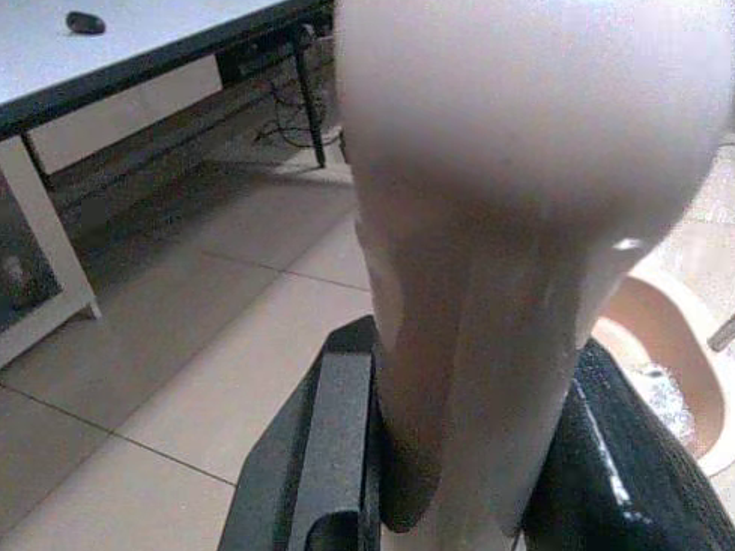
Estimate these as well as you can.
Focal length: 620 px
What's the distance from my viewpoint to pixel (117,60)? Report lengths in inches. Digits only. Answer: 22.2
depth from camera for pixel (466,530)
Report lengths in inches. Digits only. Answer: 2.8
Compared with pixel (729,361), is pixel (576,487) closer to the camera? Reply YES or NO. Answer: YES
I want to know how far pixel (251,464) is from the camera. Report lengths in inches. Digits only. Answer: 2.6
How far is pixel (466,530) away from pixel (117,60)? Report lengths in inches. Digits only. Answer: 23.3
